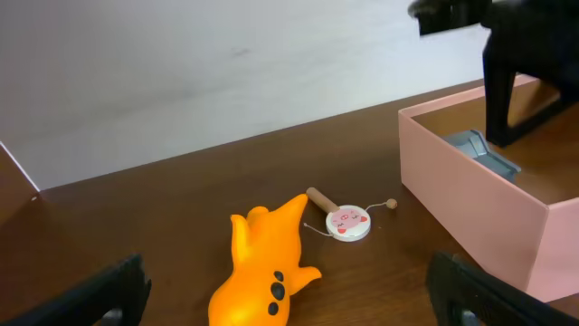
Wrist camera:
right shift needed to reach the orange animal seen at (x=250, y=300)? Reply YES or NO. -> NO
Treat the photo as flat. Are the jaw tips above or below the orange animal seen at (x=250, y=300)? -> above
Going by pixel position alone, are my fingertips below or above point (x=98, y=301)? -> above
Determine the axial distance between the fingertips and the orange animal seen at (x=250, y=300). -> 76 mm
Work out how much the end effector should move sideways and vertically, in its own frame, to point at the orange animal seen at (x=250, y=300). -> left 29 mm, down 109 mm
